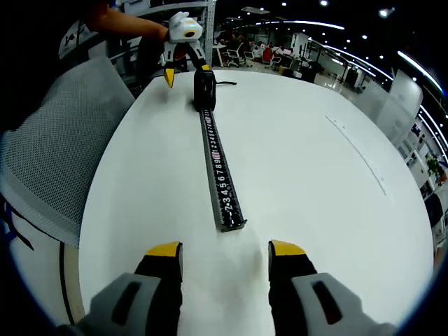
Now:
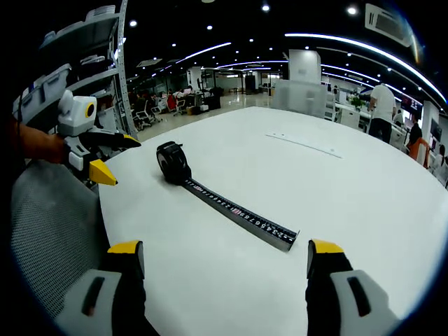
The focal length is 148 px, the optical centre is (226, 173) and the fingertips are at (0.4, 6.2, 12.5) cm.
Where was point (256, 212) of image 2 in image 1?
[232, 170]
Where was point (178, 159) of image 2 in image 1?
[203, 85]
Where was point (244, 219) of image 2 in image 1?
[213, 167]
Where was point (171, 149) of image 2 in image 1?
[208, 75]
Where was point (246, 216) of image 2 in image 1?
[218, 165]
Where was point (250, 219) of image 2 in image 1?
[219, 170]
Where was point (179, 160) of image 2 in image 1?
[204, 87]
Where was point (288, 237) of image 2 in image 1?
[231, 217]
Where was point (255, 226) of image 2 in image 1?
[215, 179]
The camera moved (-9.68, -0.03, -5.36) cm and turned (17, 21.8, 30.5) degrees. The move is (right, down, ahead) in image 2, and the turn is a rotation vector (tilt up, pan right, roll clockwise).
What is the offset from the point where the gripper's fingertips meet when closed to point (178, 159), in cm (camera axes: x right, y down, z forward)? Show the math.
Same point in image 1: (203, 85)
Lens distortion: large, but it mostly cancels out here
Without the rotation = (203, 85) rotated by (-17, -21.8, -30.5) degrees = (111, 165)
Disparity in x = 111 − 178 = -67 px
Pixels from centre = 111 − 226 = -115 px
Depth = (focal length × move right − pixels from centre × move ahead) / disparity = (148 × (-9.68) − (-115) × (-5.36)) / (-67) = (-1432.64 − 616.4) / (-67) = -2049.04 / (-67) = 30.6 cm
Right of the camera ≈ -10.5 cm
Down from the camera ≈ -2.8 cm
Offset = (right, down, depth) − fingertips = (-10.5, -2.8, 30.6) − (0.4, 6.2, 12.5) = (-10.9, -9.0, 18.1) cm
Between the fingers? no
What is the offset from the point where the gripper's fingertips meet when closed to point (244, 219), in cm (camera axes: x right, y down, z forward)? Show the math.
Same point in image 1: (213, 167)
Lens distortion: small
Without the rotation = (213, 167) rotated by (-17, -21.8, -30.5) degrees = (163, 237)
Disparity in x = 163 − 244 = -81 px
Pixels from centre = 163 − 226 = -63 px
Depth = (focal length × move right − pixels from centre × move ahead) / disparity = (148 × (-9.68) − (-63) × (-5.36)) / (-81) = (-1432.64 − 337.68) / (-81) = -1770.32 / (-81) = 21.9 cm
Right of the camera ≈ 2.7 cm
Down from the camera ≈ 7.1 cm
Offset = (right, down, depth) − fingertips = (2.7, 7.1, 21.9) − (0.4, 6.2, 12.5) = (2.3, 0.9, 9.4) cm
Between the fingers? no
